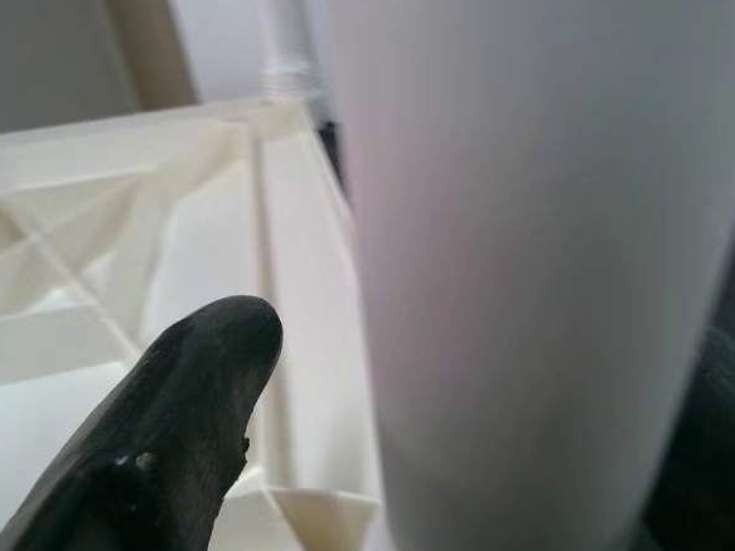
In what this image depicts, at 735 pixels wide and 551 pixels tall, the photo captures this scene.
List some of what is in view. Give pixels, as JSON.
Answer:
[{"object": "leg", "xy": [532, 252]}]

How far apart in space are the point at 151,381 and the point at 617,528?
0.061 meters

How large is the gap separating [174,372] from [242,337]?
15 mm

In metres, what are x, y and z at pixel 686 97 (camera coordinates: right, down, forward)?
(0.024, -0.013, 0.037)

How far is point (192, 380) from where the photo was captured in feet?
0.217

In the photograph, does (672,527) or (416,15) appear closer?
(416,15)

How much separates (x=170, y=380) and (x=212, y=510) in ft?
0.063

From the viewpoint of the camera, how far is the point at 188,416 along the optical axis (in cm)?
6.3

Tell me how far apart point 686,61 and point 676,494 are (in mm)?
51

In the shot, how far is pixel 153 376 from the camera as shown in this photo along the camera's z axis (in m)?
0.067

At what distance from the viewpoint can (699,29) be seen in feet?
0.113

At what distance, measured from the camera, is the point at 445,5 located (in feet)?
0.119

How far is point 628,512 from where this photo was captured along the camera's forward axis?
62mm

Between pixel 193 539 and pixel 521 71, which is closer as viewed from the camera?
pixel 521 71

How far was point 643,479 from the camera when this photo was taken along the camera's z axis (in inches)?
2.44

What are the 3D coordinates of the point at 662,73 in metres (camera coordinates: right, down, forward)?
(0.021, -0.014, 0.035)

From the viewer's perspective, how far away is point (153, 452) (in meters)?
0.059
